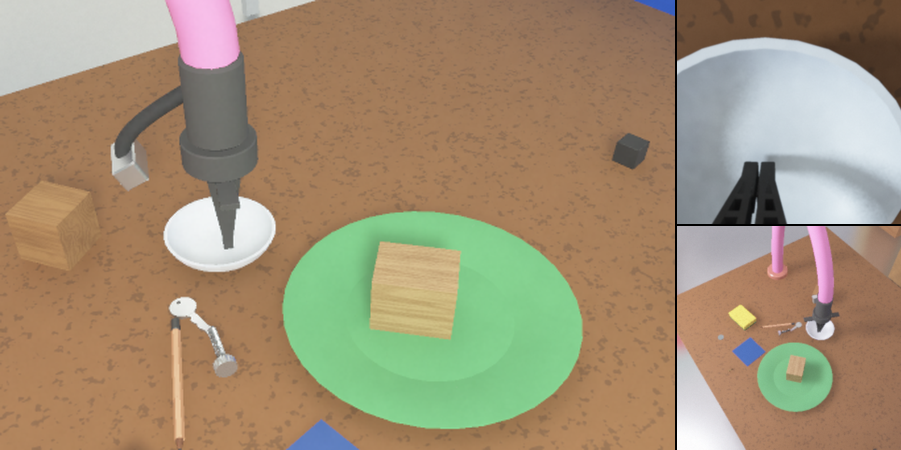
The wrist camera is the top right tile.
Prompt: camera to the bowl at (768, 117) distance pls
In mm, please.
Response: Approximately 107 millimetres.

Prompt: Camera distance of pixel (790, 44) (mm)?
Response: Roughly 73 millimetres.

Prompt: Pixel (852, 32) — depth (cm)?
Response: It's roughly 9.8 centimetres from the lens.

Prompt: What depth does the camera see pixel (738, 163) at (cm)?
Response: I'd estimate 11.7 centimetres.

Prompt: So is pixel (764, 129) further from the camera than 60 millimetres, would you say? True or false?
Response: True

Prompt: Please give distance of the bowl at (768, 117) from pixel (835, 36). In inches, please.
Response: It's about 1.7 inches.

